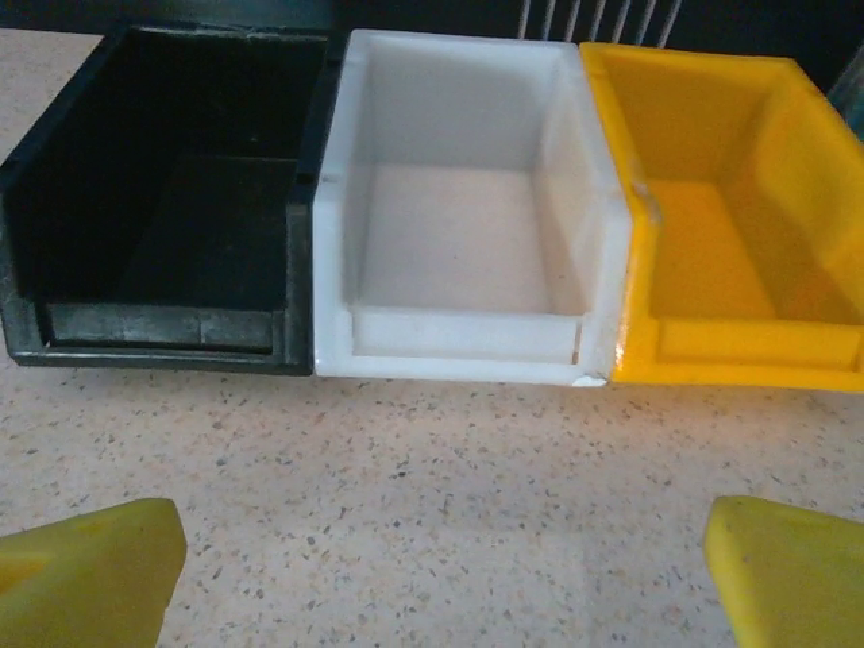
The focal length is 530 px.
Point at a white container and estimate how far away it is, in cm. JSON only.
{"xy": [473, 216], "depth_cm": 31.3}
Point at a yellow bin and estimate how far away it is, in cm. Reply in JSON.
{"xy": [739, 165], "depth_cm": 31.9}
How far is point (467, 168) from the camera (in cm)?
33.8
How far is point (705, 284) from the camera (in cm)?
29.0
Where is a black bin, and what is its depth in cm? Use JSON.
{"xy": [157, 189], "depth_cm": 29.9}
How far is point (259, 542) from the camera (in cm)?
20.0
